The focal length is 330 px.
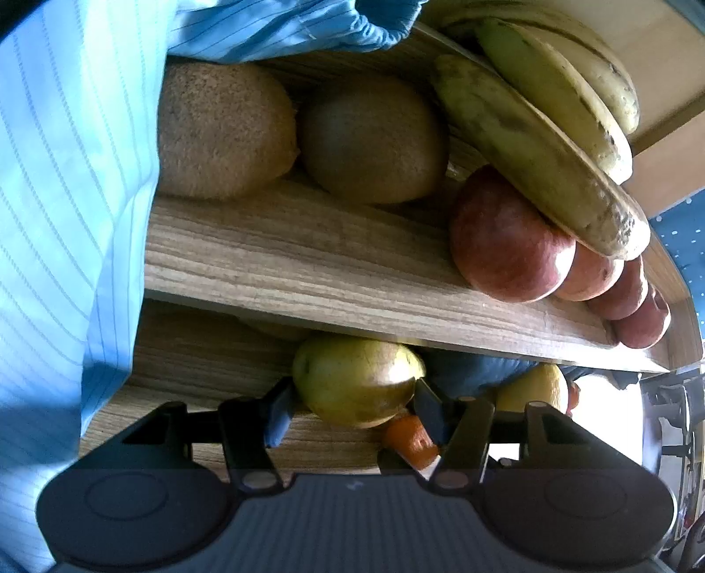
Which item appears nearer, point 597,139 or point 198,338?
point 597,139

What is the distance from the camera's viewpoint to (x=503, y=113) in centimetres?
8.8

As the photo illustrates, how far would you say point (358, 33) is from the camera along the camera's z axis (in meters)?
0.07

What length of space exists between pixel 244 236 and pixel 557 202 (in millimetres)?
115

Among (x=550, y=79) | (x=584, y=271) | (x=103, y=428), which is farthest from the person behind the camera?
(x=584, y=271)

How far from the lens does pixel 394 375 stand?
5.54 inches

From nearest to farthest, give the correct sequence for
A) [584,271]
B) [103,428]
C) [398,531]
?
[398,531] → [103,428] → [584,271]

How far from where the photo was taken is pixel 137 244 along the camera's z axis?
0.07 m

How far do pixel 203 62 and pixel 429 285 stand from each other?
5.02 inches

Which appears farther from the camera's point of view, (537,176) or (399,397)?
(399,397)

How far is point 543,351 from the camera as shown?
175 mm

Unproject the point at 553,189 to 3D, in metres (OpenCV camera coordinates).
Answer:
(0.068, -0.040, 0.093)

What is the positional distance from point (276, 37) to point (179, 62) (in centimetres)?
3.1

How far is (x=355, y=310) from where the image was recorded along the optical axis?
0.13m

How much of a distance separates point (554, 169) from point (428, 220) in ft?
0.24

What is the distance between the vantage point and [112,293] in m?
0.07

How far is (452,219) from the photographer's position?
13.9 cm

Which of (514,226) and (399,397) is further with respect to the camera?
(399,397)

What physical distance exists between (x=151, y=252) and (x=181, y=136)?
0.139 feet

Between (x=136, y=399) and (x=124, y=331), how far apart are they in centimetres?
6.4

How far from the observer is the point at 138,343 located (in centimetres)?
14.1

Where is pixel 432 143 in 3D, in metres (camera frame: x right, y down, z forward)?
(0.030, -0.064, 0.115)

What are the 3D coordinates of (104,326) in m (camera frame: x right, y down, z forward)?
(-0.080, 0.007, 0.080)
